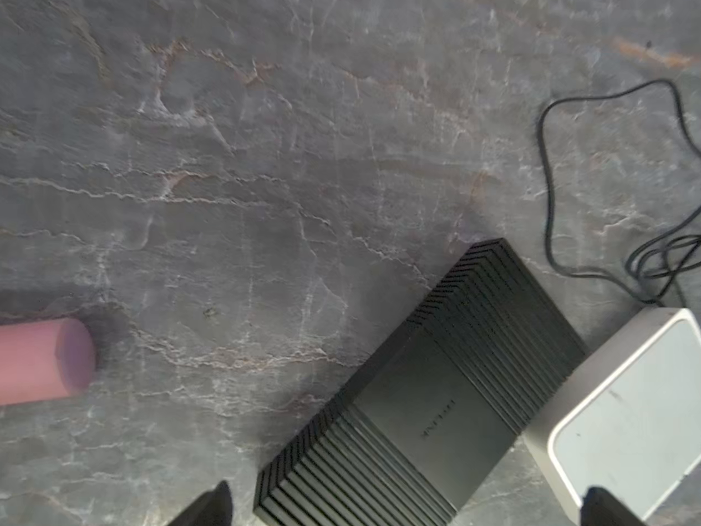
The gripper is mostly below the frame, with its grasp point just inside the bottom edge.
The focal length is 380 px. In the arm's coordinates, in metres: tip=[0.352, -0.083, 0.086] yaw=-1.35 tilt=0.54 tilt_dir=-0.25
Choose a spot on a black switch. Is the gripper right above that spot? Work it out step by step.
Black switch: at (421, 429)
Where the gripper would land: (355, 441)
Error right in the image ≈ 0.027 m
Error up in the image ≈ 0.002 m
Image right, in the arm's axes = (cos(yaw), sin(yaw)) = (cos(-1.35), sin(-1.35)) = (0.219, -0.976)
Image up, in the arm's axes = (-sin(yaw), cos(yaw)) = (0.976, 0.219)
Move = error right × image right + error up × image up = 0.027 × (0.219, -0.976) + 0.002 × (0.976, 0.219) = (0.008, -0.026) m
Target = tip + move = (0.352, -0.083) + (0.008, -0.026) = (0.360, -0.109) m
Length of the move = √(0.008² + (-0.026)²) = 0.027 m
Lined up (within 0.02 m)? 0.027 ≥ 0.02, so no
